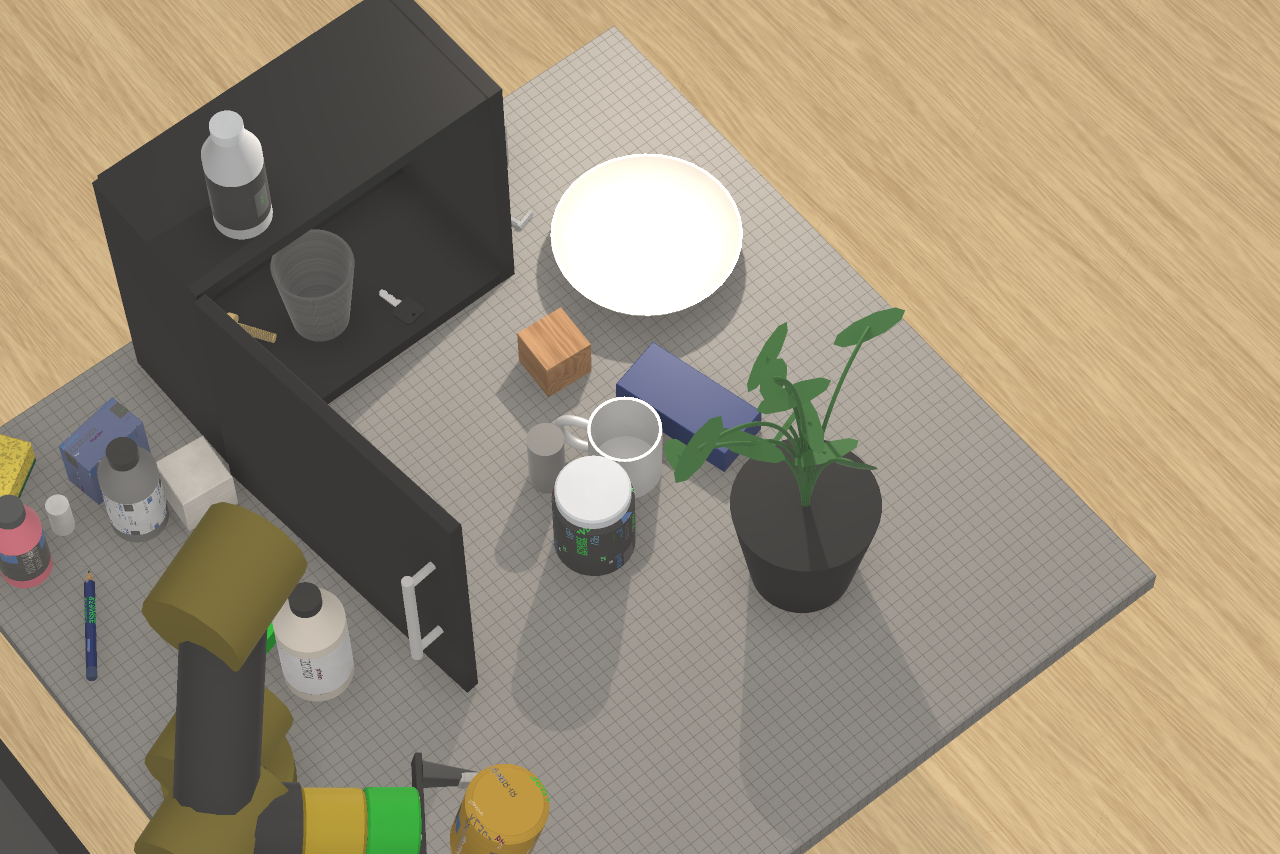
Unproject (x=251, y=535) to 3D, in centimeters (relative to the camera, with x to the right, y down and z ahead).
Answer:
(-31.1, 8.7, 281.0)

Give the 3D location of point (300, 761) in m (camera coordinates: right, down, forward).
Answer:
(-0.315, 0.310, 3.250)

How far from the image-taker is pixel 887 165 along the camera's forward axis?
182.06 inches

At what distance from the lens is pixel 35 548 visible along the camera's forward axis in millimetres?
3290

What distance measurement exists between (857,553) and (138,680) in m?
0.69

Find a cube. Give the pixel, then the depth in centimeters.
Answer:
[195, 481], 333.5 centimeters

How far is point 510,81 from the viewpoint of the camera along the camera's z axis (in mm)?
4694

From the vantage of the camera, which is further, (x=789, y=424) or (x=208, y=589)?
(x=789, y=424)

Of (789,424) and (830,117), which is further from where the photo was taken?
(830,117)

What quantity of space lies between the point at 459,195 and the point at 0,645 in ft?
3.73

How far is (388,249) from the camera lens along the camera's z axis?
3509 mm

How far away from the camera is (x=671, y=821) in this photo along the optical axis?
321.9cm

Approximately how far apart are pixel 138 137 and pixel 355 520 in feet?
5.22

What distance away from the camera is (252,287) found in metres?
3.49

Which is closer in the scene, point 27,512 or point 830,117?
point 27,512

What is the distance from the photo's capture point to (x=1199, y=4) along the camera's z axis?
475.1 cm

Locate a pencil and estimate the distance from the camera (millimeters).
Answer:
(90, 628), 3308 millimeters

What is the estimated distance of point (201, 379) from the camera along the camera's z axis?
329.1 centimetres

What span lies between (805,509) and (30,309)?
1.61 meters
